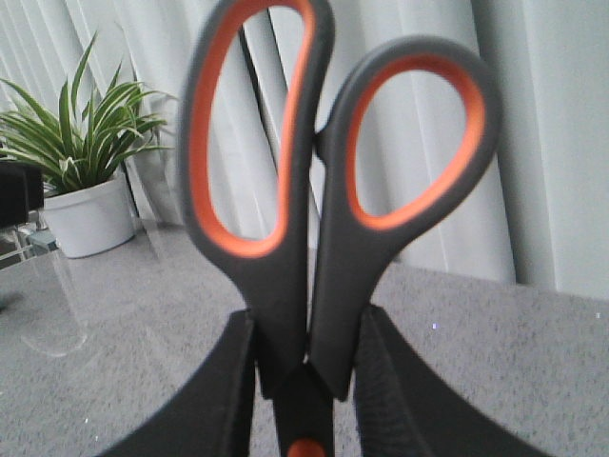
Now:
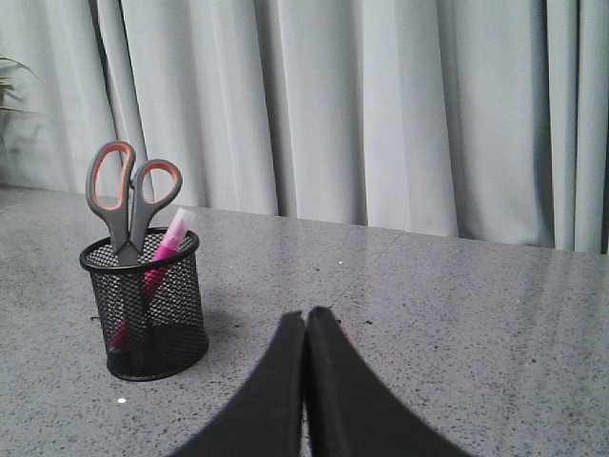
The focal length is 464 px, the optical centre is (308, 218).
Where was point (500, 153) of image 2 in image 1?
out of view
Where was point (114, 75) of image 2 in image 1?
[266, 96]
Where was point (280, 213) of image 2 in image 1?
[514, 274]
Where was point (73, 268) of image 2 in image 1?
hidden
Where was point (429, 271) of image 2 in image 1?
out of view
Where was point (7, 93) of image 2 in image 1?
[161, 130]
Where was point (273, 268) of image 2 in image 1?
[560, 440]
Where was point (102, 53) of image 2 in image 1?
[250, 69]
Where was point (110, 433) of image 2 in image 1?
out of view
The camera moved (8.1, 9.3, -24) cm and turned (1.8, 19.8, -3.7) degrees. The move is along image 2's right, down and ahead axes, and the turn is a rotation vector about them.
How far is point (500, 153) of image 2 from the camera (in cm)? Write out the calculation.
In image 1: out of view, so can't triangulate
Estimated depth ~ 61.4 cm
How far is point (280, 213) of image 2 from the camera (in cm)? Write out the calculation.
In image 1: (514, 274)
Lens distortion: small
Corrected for the turn = (514, 274) rotated by (-1.8, -19.8, 3.7) degrees = (338, 291)
Parallax in y = 291 - 213 = 78 px
Pixels from centre = 291 - 218 = 73 px
Depth = (focal length * move down - pixels from centre * move ahead) / parallax = (464 * 9.3 - 73 * (-24)) / 78 = (4315.2 - (-1752)) / 78 = 6067.2 / 78 = 77.8 cm
